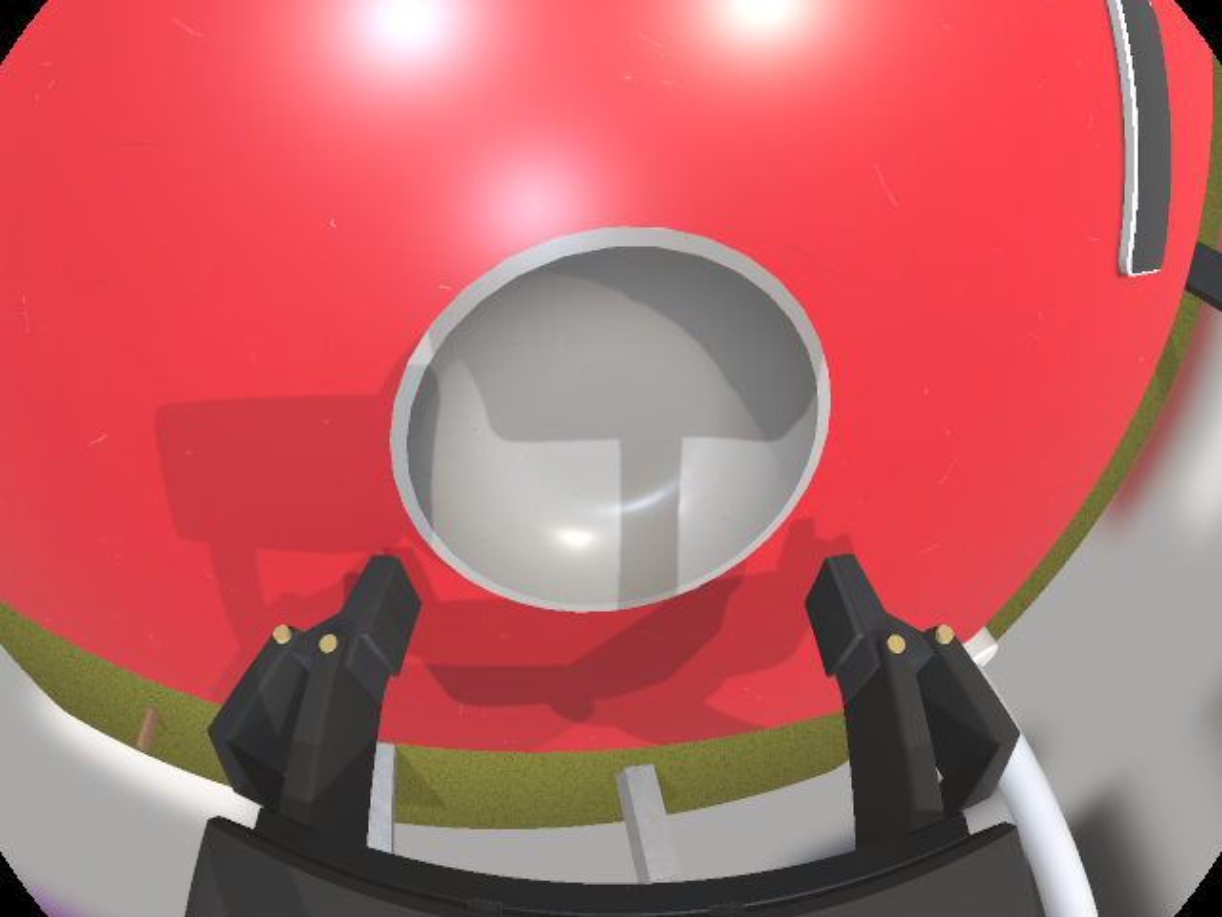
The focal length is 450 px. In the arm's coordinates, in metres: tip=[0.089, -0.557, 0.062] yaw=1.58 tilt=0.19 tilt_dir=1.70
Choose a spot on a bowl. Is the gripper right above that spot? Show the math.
Bowl: pixel (610, 419)
Going straight down, the gripper lands at: (601, 544)
Error right in the image: about 0.002 m
Error up in the image: about 0.042 m
Image right, in the arm's axes = (cos(yaw), sin(yaw)) = (cos(1.58), sin(1.58)) = (-0.009, 1.000)
Image up, in the arm's axes = (-sin(yaw), cos(yaw)) = (-1.000, -0.009)
Move = error right * image right + error up * image up = 0.002 * (-0.009, 1.000) + 0.042 * (-1.000, -0.009) = (-0.042, 0.002) m
Target = tip + move = (0.089, -0.557) + (-0.042, 0.002) = (0.047, -0.555) m
Length of the move = sqrt((-0.042)^2 + 0.002^2) = 0.042 m
Lined up (within 0.02 m)? 0.042 >= 0.02, so no
